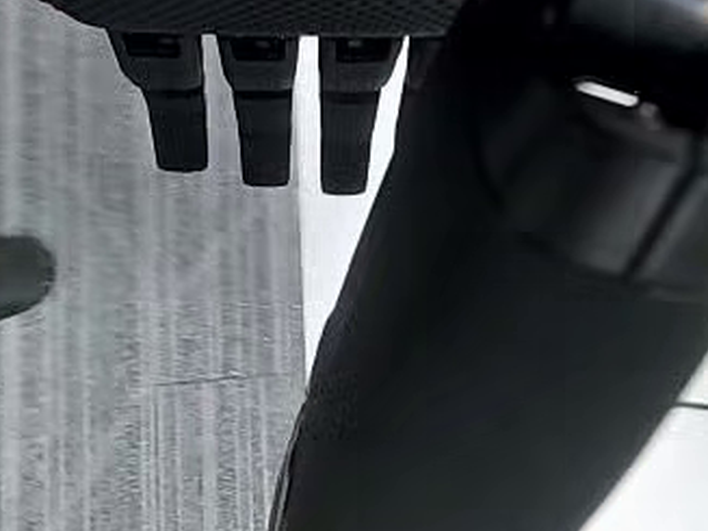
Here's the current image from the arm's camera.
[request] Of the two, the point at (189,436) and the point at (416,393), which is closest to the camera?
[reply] The point at (416,393).
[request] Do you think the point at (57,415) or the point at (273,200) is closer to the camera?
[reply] The point at (57,415).
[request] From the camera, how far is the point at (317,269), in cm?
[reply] 64.8 cm.
